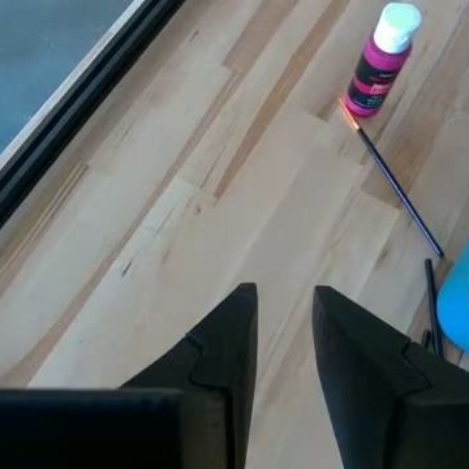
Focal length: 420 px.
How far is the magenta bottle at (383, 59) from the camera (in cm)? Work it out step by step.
Real span ≈ 3.1 cm
Edges: (364, 49), (401, 68)
Apparent span = √((401 - 364)² + (68 - 49)²) = 42 px
Depth = focal length · real span / apparent span = 420 · 3.1 / 42 = 31.0 cm
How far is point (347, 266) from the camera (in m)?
0.333
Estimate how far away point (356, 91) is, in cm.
35.1
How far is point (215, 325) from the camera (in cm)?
8.0
